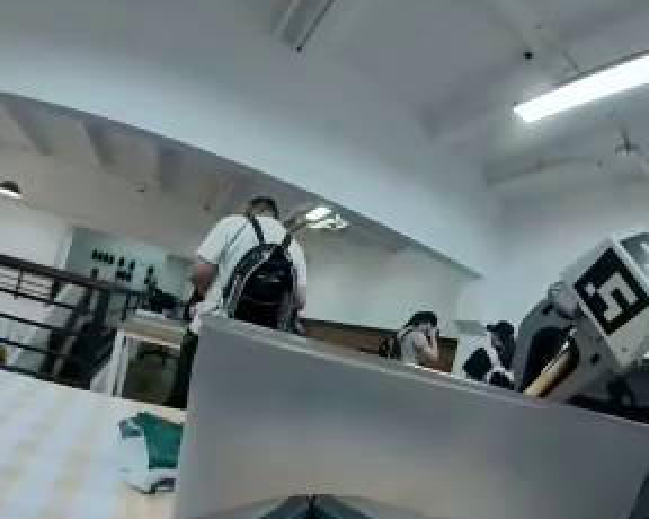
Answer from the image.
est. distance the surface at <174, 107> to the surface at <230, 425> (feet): 10
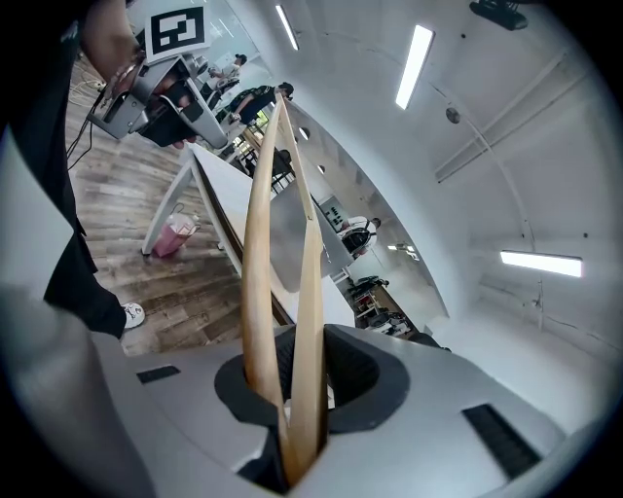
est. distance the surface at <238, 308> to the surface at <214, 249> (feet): 2
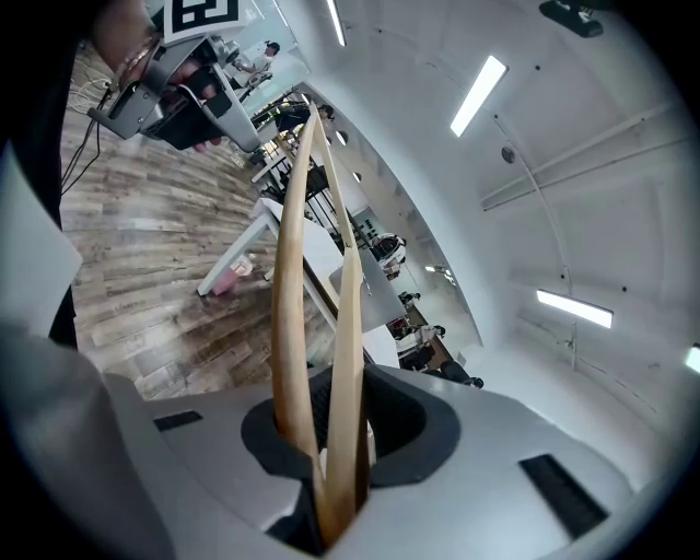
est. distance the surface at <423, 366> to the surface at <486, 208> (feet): 13
